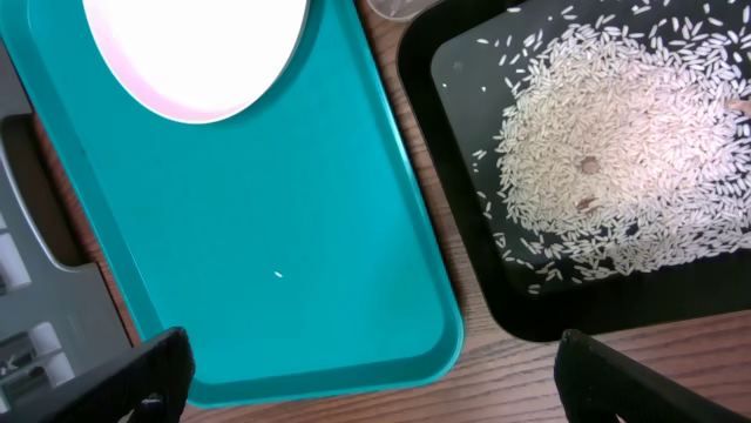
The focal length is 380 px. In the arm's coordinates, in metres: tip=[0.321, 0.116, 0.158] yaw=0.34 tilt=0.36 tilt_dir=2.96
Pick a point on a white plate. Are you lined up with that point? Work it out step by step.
White plate: pixel (196, 53)
Where the gripper would land: (449, 209)
Gap right in the picture ~ -0.188 m
Gap up in the picture ~ 0.098 m
Picture right, in the arm's axes = (cos(yaw), sin(yaw)) = (cos(0.34), sin(0.34)) = (0.943, 0.333)
Picture up, in the arm's axes = (-sin(yaw), cos(yaw)) = (-0.333, 0.943)
Move = gap right * picture right + gap up * picture up = -0.188 * (0.943, 0.333) + 0.098 * (-0.333, 0.943) = (-0.210, 0.030) m
New position = tip + move = (0.321, 0.116) + (-0.210, 0.030) = (0.111, 0.146) m
Length of the move = sqrt((-0.210)**2 + 0.030**2) = 0.212 m
Lined up (within 0.02 m)? 0.212 >= 0.02, so no
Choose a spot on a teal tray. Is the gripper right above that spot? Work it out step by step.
Teal tray: pixel (254, 195)
Where the gripper would land: (449, 209)
Gap right in the picture ~ -0.151 m
Gap up in the picture ~ -0.006 m, ignoring height (the point only appears above the landing spot because of the viewpoint)
Picture right, in the arm's axes = (cos(yaw), sin(yaw)) = (cos(0.34), sin(0.34)) = (0.943, 0.333)
Picture up, in the arm's axes = (-sin(yaw), cos(yaw)) = (-0.333, 0.943)
Move = gap right * picture right + gap up * picture up = -0.151 * (0.943, 0.333) + (-0.006) * (-0.333, 0.943) = (-0.140, -0.056) m
New position = tip + move = (0.321, 0.116) + (-0.140, -0.056) = (0.181, 0.060) m
Length of the move = sqrt((-0.140)**2 + (-0.056)**2) = 0.151 m
Lined up (within 0.02 m)? 0.151 >= 0.02, so no
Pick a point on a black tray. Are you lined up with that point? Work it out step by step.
Black tray: pixel (702, 288)
Where the gripper would land: (449, 209)
Gap right in the picture ~ 0.134 m
Gap up in the picture ~ -0.030 m
Picture right, in the arm's axes = (cos(yaw), sin(yaw)) = (cos(0.34), sin(0.34)) = (0.943, 0.333)
Picture up, in the arm's axes = (-sin(yaw), cos(yaw)) = (-0.333, 0.943)
Move = gap right * picture right + gap up * picture up = 0.134 * (0.943, 0.333) + (-0.030) * (-0.333, 0.943) = (0.136, 0.016) m
New position = tip + move = (0.321, 0.116) + (0.136, 0.016) = (0.457, 0.132) m
Length of the move = sqrt(0.136**2 + 0.016**2) = 0.137 m
Lined up (within 0.02 m)? 0.137 >= 0.02, so no
